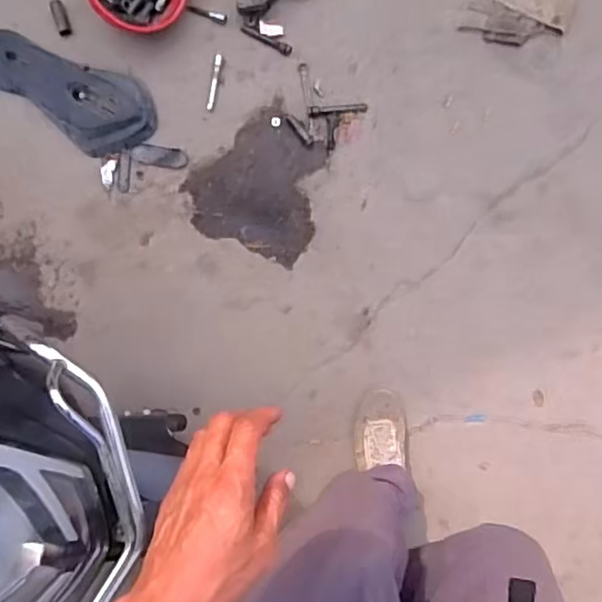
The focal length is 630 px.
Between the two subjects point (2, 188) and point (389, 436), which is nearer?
point (389, 436)

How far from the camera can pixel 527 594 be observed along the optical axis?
0.574m

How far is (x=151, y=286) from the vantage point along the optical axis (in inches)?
54.72

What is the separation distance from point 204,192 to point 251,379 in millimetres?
430

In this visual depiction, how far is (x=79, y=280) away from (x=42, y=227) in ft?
0.485

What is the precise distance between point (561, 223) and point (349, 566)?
38.08 inches

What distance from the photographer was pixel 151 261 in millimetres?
1393

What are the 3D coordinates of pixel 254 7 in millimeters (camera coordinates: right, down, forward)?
(-100, -633, 1351)

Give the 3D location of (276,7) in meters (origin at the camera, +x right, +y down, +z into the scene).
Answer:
(-0.056, -0.656, 1.400)

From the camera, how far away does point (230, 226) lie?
1391 mm

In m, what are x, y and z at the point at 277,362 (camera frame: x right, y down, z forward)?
(-0.050, 0.133, 1.353)

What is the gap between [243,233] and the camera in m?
1.385

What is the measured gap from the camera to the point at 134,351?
1365mm

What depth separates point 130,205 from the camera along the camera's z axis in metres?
1.402

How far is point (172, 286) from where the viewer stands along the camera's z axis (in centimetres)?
138.4

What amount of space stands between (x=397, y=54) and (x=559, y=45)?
1.114ft

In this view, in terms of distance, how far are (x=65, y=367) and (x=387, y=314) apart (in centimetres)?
73.9

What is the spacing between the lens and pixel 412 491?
1.301m

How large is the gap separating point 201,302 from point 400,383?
0.464m
